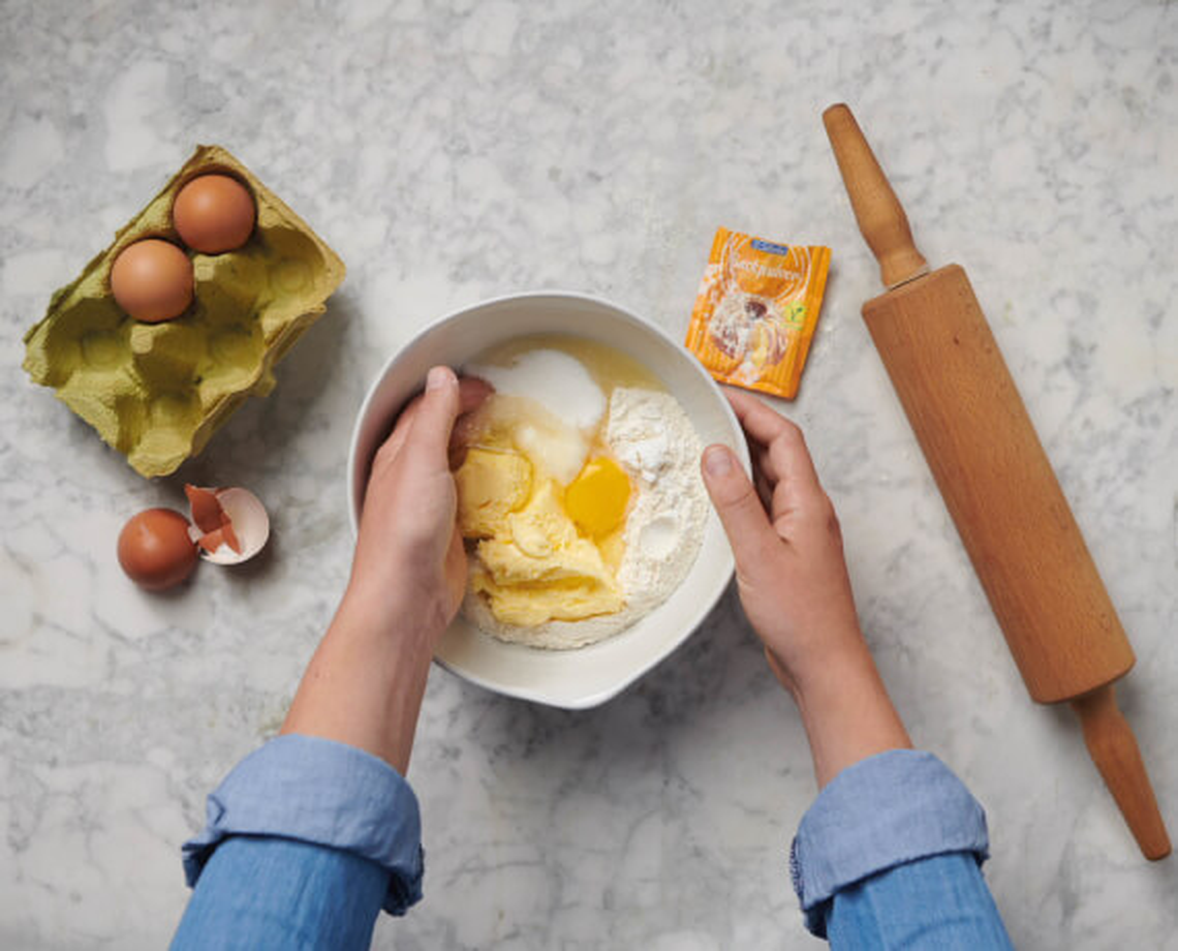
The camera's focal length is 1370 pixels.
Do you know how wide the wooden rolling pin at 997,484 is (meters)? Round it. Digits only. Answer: 0.06
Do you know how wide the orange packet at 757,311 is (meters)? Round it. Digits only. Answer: 0.07
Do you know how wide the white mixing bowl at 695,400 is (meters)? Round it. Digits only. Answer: 0.21
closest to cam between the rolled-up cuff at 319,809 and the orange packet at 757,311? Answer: rolled-up cuff
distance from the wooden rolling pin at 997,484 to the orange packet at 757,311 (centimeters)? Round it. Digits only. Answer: 16
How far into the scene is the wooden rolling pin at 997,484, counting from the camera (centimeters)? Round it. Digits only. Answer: 74
